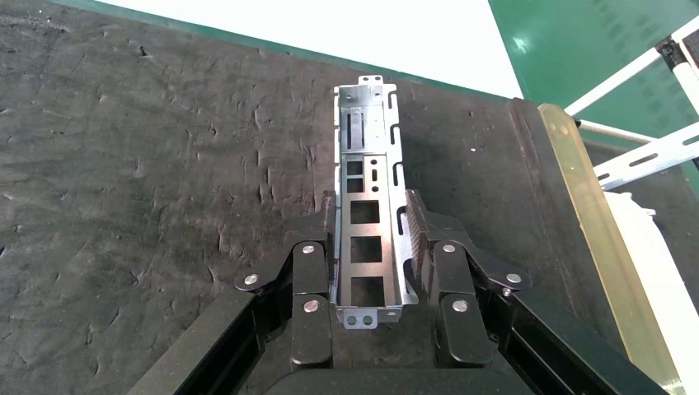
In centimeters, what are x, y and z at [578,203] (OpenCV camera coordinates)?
(17.4, 0.1, 27.2)

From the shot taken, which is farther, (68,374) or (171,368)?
(68,374)

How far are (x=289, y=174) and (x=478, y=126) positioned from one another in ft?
0.501

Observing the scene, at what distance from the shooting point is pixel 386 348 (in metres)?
0.177

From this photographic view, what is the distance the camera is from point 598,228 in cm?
26.9

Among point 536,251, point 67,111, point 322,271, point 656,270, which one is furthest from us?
point 656,270

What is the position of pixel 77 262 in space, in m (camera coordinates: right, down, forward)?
(-0.109, 0.024, 0.142)

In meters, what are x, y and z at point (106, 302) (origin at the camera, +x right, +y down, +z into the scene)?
(-0.096, 0.040, 0.141)

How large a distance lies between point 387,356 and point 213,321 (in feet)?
0.364

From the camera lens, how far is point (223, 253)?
0.541 ft

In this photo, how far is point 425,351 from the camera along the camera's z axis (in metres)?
0.185

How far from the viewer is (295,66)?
0.219m

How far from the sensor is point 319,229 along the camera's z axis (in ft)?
0.439

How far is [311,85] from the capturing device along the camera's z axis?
0.716ft

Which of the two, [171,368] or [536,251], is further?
[536,251]

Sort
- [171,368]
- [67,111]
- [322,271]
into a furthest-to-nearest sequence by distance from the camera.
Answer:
[67,111] > [322,271] > [171,368]

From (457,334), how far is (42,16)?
0.740 ft

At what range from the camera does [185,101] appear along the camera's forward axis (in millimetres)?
183

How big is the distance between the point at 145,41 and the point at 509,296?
20.5cm

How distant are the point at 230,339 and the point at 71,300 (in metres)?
0.091

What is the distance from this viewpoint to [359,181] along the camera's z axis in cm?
18.1

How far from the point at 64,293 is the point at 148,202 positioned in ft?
0.153
